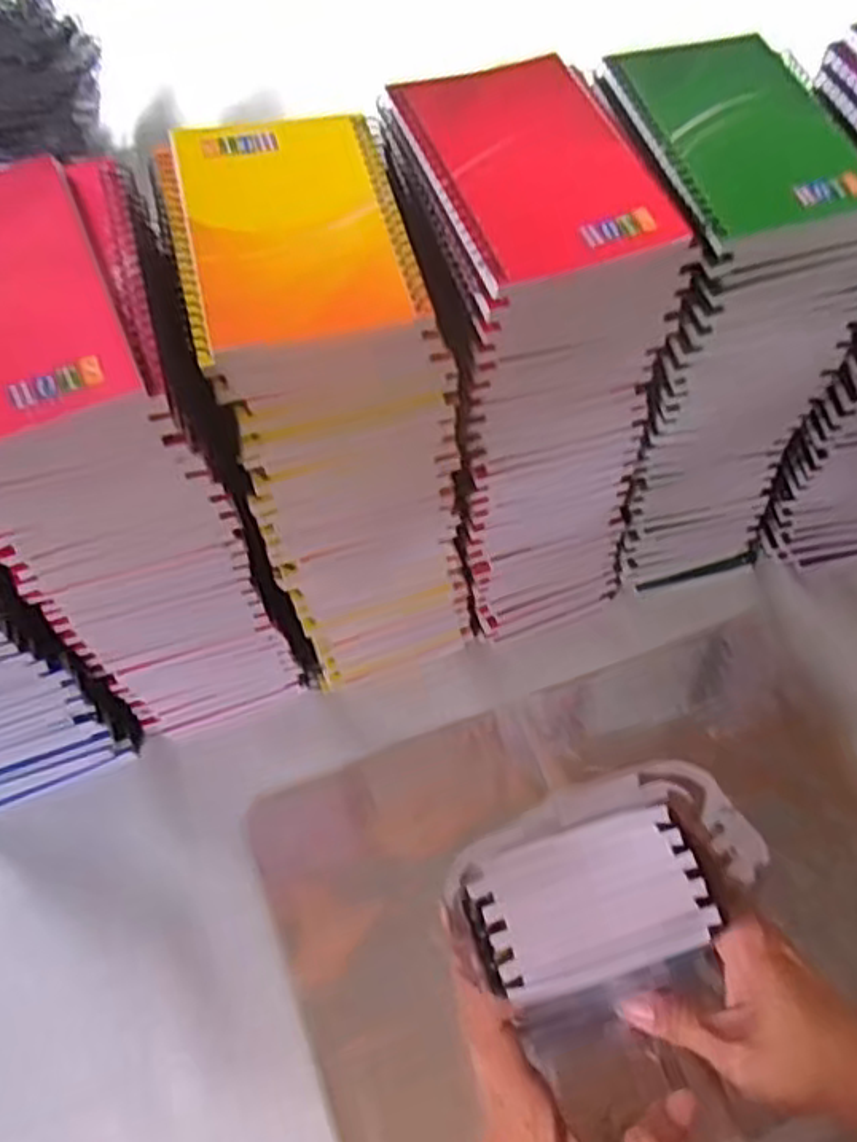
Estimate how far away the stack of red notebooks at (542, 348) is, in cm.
48.7
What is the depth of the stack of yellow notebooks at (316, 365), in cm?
47.5
